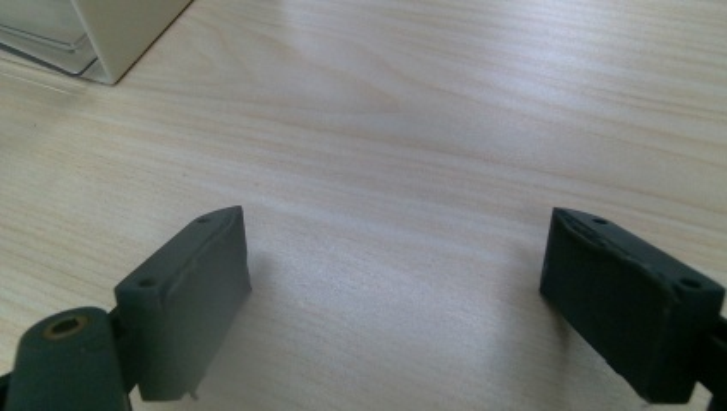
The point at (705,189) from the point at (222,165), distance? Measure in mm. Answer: 176 mm
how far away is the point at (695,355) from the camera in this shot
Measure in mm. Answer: It's about 68 mm away.
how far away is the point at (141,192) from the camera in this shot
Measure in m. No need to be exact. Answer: The camera is 0.13 m from the point at (141,192).
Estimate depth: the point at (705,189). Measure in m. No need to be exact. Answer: Somewhere near 0.13 m.
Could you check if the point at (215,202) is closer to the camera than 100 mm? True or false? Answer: false
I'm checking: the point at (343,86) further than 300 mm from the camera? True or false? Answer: false
